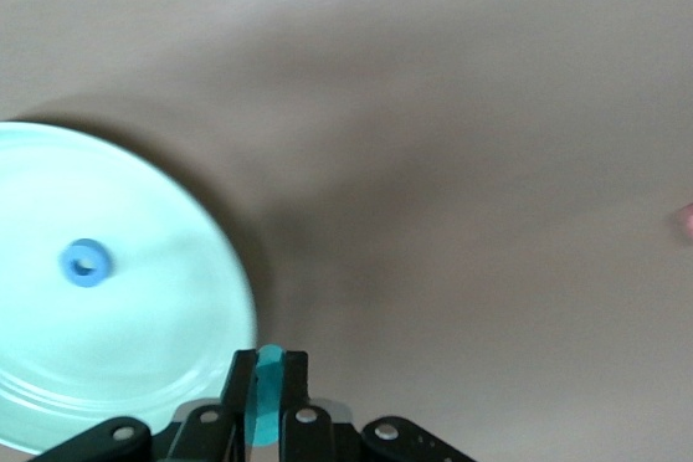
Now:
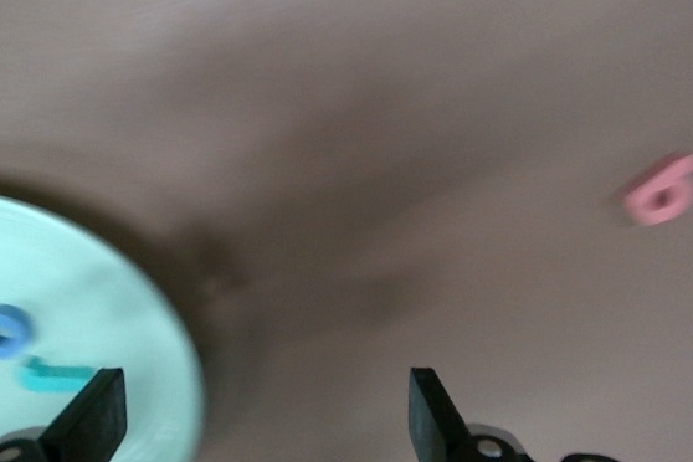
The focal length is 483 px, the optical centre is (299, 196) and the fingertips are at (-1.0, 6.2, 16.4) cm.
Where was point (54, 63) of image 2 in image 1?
[162, 27]
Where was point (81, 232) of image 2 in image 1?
[176, 186]
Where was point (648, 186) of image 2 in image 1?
out of view
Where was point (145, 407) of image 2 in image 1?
[205, 347]
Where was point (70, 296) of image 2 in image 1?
[153, 241]
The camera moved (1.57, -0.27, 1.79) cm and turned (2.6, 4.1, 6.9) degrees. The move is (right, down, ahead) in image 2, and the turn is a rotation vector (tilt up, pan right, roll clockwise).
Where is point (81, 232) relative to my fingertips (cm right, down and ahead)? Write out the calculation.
Same point in image 1: (176, 186)
Lens distortion: small
Without the rotation = (176, 186) rotated by (-2.6, -4.1, -6.9) degrees = (139, 225)
Shift in x = 139 - 81 = 58 px
Pixels from centre = 139 - 299 = -160 px
Depth = (focal length · move right - pixels from centre · move ahead) / shift = (483 · 1.57 - (-160) · 1.79) / 58 = (758.31 - (-286.4)) / 58 = 1044.71 / 58 = 18.0 cm
Right of the camera = (x - centre x) · depth / focal length = (81 - 299) · 18.0 / 483 = -8.1 cm
Down from the camera = (y - centre y) · depth / focal length = (232 - 196) · 18.0 / 483 = 1.3 cm
Offset = (right, down, depth) - fingertips = (-8.1, 1.3, 18.0) - (-1.0, 6.2, 16.4) = (-7.1, -4.9, 1.6) cm
Between the fingers? no
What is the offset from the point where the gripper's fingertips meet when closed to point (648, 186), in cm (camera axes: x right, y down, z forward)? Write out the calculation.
Same point in image 1: out of view, so can't triangulate
Depth ≈ 22.2 cm
Right of the camera ≈ 16.3 cm
Down from the camera ≈ -0.5 cm
Offset = (right, down, depth) - fingertips = (16.3, -0.5, 22.2) - (-1.0, 6.2, 16.4) = (17.3, -6.7, 5.8) cm
Between the fingers? no
